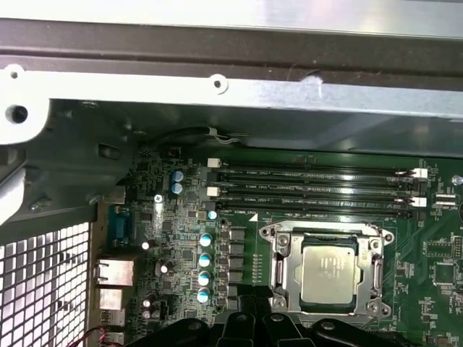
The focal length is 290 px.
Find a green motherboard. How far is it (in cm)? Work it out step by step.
Location: (195, 198)
Edges: (293, 306), (297, 152)
Size in the image = √((297 - 293)² + (306 - 152)²) = 154 px
Real size ≈ 11.5 cm
Depth = focal length · real size / size in the image = 290 · 11.5 / 154 = 21.7 cm
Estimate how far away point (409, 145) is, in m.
0.18
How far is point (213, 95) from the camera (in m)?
0.07
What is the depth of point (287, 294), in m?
0.21
